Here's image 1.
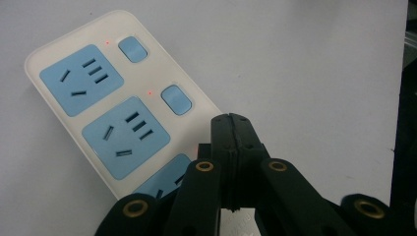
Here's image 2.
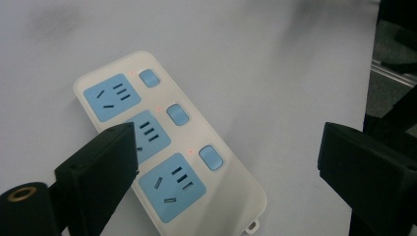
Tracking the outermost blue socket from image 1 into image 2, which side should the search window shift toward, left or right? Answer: Right
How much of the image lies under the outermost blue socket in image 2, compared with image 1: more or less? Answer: Less
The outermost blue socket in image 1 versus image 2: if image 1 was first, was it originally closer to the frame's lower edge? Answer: No
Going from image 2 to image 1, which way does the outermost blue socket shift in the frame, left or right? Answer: Left
